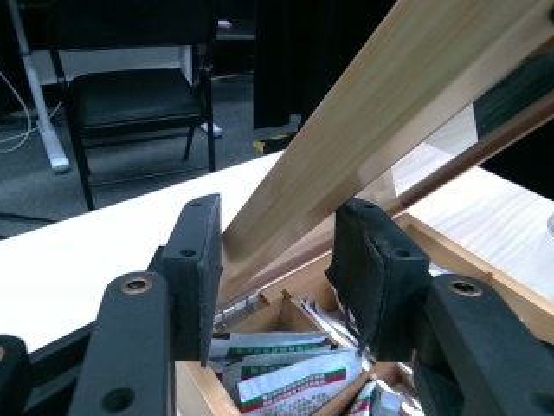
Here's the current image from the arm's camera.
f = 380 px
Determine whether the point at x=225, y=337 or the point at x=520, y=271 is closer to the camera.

The point at x=225, y=337.

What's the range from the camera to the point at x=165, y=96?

1185 mm.

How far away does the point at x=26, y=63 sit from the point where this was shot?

1497 mm.

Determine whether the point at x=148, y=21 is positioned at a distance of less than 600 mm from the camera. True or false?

False.

